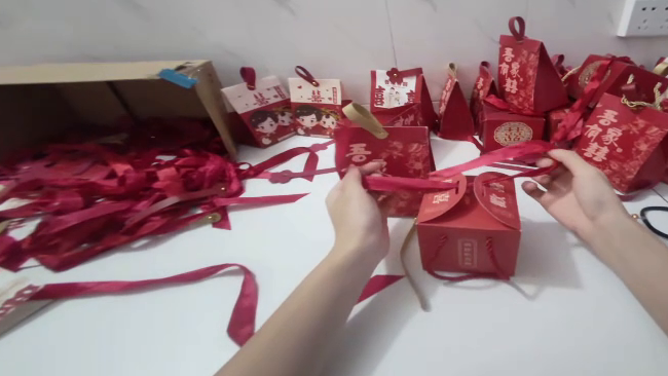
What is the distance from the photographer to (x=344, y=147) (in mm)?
390

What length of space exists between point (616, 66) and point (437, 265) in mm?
399

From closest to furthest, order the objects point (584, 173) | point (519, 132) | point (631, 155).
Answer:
point (584, 173) < point (631, 155) < point (519, 132)

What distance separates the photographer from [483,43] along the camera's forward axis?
0.481 m

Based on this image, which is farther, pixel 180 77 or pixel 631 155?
pixel 180 77

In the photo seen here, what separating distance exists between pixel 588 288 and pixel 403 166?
9.45 inches

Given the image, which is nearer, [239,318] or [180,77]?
[239,318]

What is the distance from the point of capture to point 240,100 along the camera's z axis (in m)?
0.604

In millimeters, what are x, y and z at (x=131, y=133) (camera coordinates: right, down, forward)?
(-335, -136, 695)

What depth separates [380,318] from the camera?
32.4 cm

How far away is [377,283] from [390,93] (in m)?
0.395

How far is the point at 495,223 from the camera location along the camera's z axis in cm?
26.9

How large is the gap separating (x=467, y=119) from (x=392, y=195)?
0.879 feet

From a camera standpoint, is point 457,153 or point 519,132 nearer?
point 519,132

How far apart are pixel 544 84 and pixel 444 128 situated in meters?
0.209

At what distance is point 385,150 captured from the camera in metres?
0.374

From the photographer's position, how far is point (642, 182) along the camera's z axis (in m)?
0.329

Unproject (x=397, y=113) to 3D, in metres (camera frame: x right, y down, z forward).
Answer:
(0.087, -0.142, 0.472)

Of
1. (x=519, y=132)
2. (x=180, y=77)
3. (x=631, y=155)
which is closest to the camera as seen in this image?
(x=631, y=155)

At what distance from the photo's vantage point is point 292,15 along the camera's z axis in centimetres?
54.2

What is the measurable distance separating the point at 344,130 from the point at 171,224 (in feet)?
0.850

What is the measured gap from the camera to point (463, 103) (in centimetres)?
49.0

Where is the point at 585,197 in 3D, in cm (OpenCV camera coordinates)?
(20.8, 1.9, 23.7)
